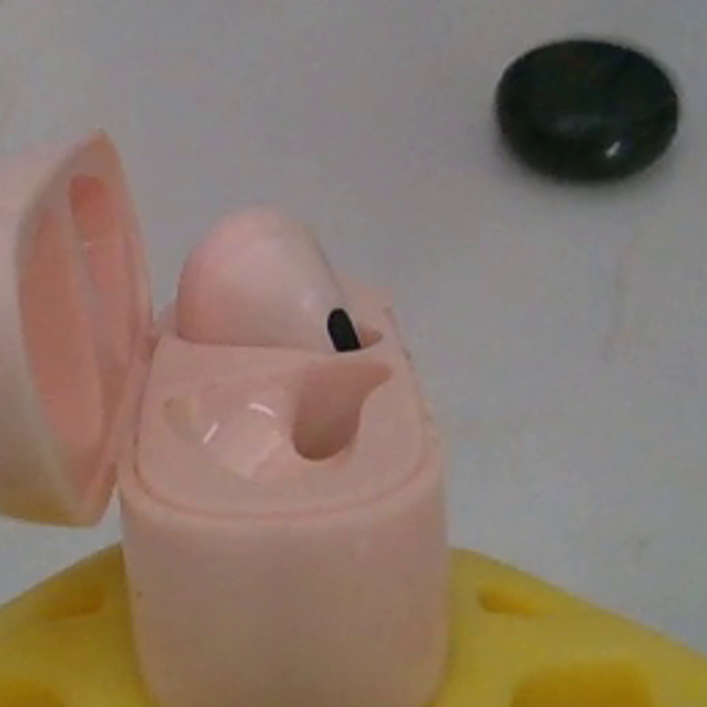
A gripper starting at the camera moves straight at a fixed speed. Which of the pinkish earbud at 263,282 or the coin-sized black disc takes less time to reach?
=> the pinkish earbud
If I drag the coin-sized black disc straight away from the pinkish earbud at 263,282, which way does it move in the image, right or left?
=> right
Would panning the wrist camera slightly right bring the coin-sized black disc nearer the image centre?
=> yes
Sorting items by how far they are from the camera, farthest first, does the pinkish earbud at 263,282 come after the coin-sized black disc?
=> yes
